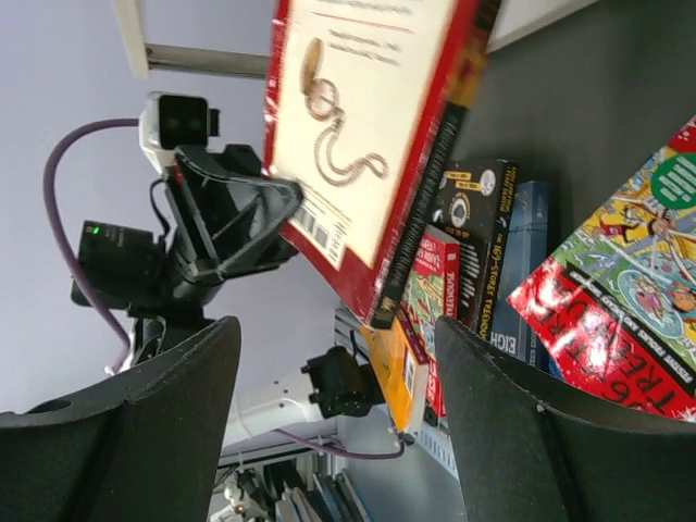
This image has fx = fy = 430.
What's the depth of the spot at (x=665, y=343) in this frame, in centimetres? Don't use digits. Twenty-four centimetres.
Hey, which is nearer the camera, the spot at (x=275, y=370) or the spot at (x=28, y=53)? The spot at (x=28, y=53).
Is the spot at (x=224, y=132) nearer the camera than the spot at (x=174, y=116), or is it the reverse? The spot at (x=174, y=116).
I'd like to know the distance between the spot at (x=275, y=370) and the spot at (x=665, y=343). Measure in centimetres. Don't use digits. Seventy-seven centimetres.
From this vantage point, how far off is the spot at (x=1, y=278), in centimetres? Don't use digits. Seventy-one centimetres.
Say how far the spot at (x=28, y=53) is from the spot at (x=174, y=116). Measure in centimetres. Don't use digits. Fifty-seven centimetres.
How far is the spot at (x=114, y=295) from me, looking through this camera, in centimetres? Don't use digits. Thirty-five centimetres.
